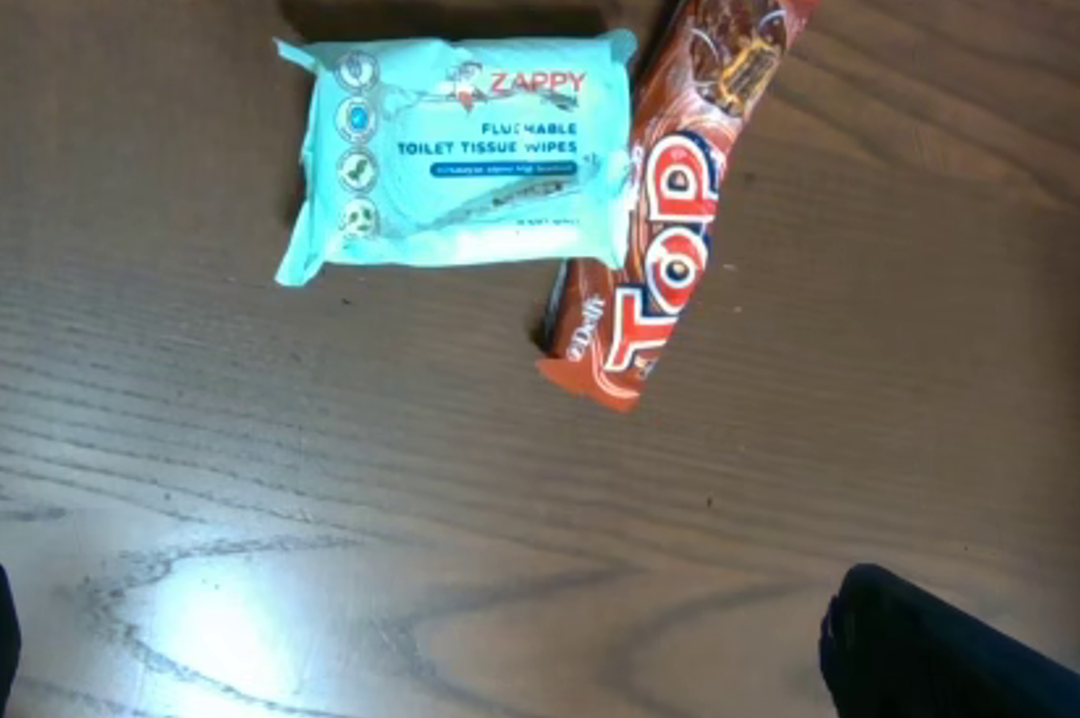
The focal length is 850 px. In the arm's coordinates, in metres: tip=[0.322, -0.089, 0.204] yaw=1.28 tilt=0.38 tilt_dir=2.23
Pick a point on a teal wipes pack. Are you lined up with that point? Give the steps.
Teal wipes pack: at (470, 134)
Going straight down, the gripper lands at: (274, 319)
Gap right in the picture ≈ 0.060 m
Gap up in the picture ≈ 0.064 m
Picture right, in the arm's axes = (cos(yaw), sin(yaw)) = (cos(1.28), sin(1.28)) = (0.287, 0.958)
Picture up, in the arm's axes = (-sin(yaw), cos(yaw)) = (-0.958, 0.287)
Move = gap right × picture right + gap up × picture up = 0.060 × (0.287, 0.958) + 0.064 × (-0.958, 0.287) = (-0.044, 0.076) m
New position = tip + move = (0.322, -0.089) + (-0.044, 0.076) = (0.278, -0.013) m
Distance to move = √((-0.044)² + 0.076²) = 0.088 m
Lined up (within 0.02 m)? 0.088 ≥ 0.02, so no
